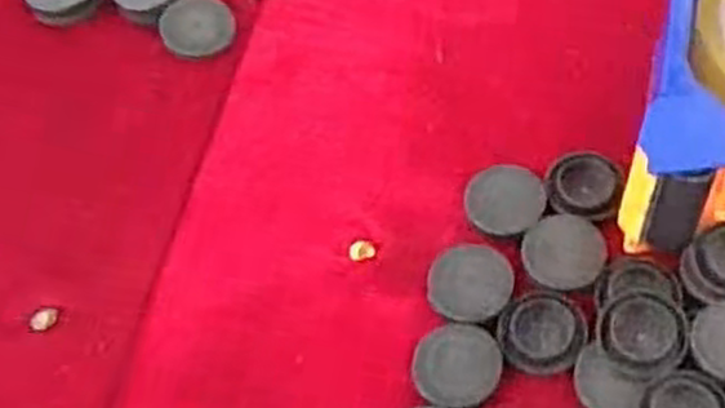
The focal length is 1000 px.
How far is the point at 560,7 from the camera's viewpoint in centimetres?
48.4

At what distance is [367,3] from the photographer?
0.49 m

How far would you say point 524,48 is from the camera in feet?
1.56

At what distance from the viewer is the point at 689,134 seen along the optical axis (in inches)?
13.77

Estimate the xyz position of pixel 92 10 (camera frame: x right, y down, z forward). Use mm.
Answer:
(-123, -90, 487)

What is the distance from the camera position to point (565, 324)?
0.37 m

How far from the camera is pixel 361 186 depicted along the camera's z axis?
0.43m

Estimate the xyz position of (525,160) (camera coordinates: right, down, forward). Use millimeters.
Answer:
(73, -19, 441)

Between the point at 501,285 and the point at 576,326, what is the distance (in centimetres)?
3.3

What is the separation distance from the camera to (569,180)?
411 millimetres

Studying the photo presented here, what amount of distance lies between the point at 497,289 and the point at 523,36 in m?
0.15

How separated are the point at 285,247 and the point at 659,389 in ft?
0.52

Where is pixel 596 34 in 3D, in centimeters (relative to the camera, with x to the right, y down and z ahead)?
(11.4, -8.2, 47.3)

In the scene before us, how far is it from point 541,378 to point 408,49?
0.602 ft

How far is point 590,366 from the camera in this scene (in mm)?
360

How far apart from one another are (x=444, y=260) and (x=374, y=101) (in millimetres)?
98

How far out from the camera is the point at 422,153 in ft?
1.45

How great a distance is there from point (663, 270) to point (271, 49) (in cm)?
21.2
